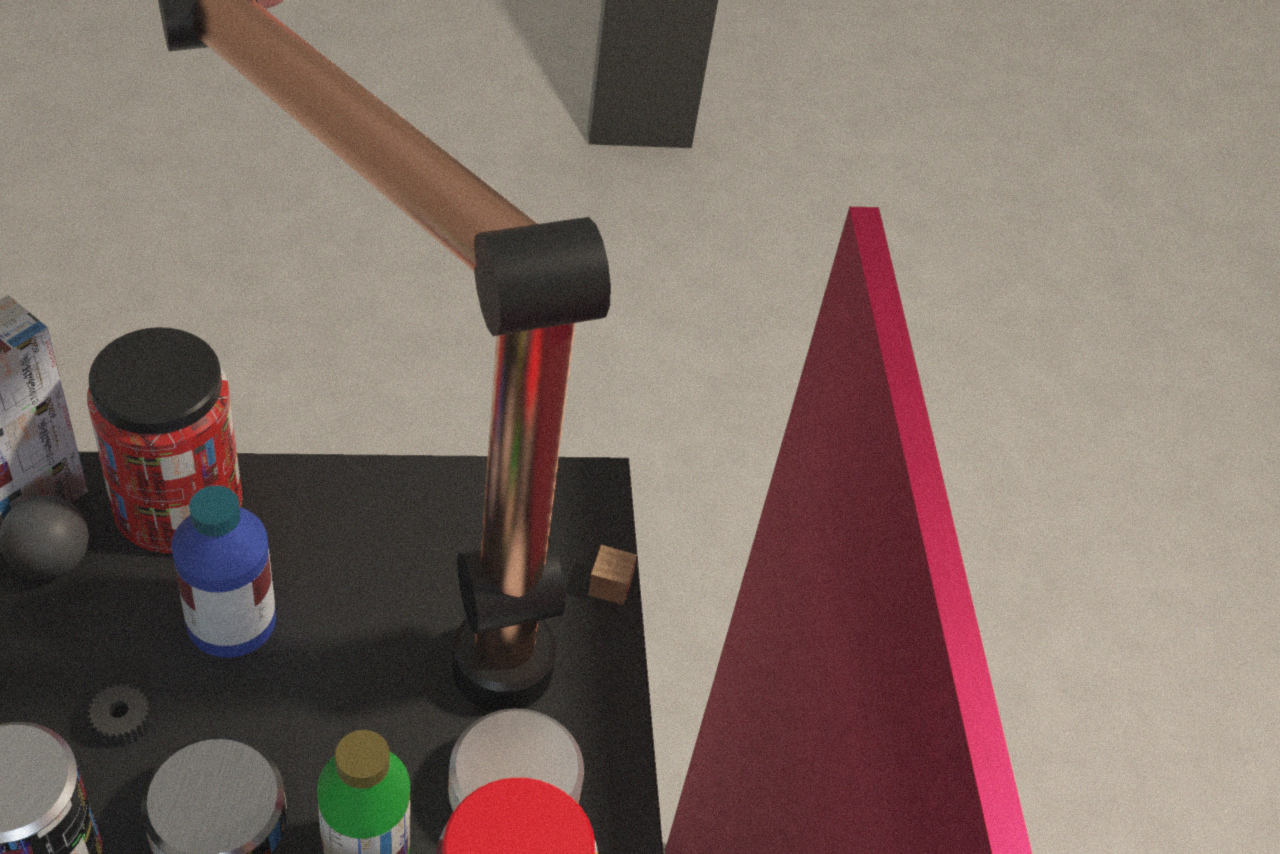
What's the depth to the surface at (1121, 128)?
(A) 107.3 in
(B) 805.0 in
(C) 210.0 in
(D) 411.2 in

A

What's the depth to the bottle located at (224, 574)?
(A) 22.1 in
(B) 40.3 in

B

What's the depth to the can located at (214, 800)?
(A) 19.0 in
(B) 39.1 in
(C) 9.2 in
(D) 4.5 in

B

What's the depth to the surface at (230, 176)?
(A) 148.1 in
(B) 95.1 in

B

What's the depth to the gear located at (117, 705)?
(A) 22.7 in
(B) 41.5 in
(C) 75.9 in

B

What's the depth to the surface at (1087, 233)?
(A) 304.0 in
(B) 174.7 in
(C) 100.4 in
(D) 528.9 in

C

How far back from the lens is the ball located at (44, 537)?
(A) 42.5 in
(B) 92.2 in
(C) 19.6 in
(D) 9.0 in

A

How much more distant than the surface at (374, 837) is the surface at (183, 75)?
(A) 63.1 in
(B) 38.6 in

A

